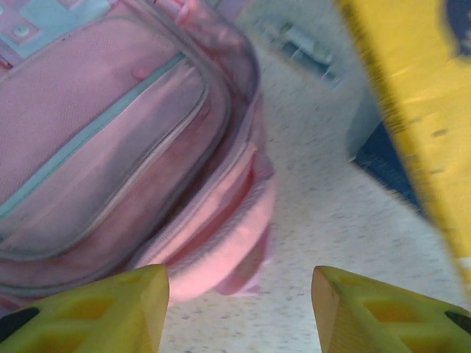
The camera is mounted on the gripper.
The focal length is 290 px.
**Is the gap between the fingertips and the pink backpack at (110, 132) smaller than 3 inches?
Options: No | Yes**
No

